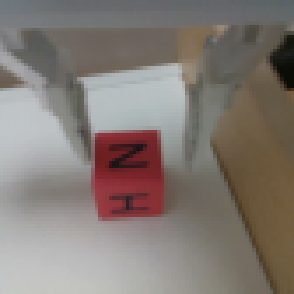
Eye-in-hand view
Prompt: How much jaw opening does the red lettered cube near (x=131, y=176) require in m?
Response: 0.032 m.

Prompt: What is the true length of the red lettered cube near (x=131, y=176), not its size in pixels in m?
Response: 0.045 m.

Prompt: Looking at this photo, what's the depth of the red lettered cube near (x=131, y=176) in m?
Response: 0.179 m.

